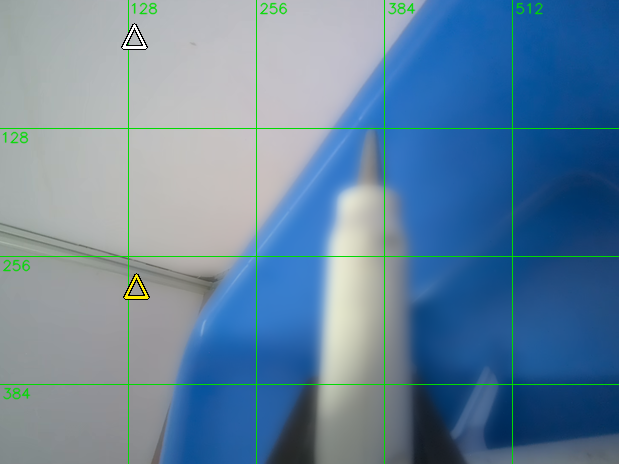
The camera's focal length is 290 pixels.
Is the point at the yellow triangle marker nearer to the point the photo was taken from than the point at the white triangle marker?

no

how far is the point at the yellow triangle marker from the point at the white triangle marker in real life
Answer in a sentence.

The straight-line distance between the point at the white triangle marker and the point at the yellow triangle marker is 0.640 m.

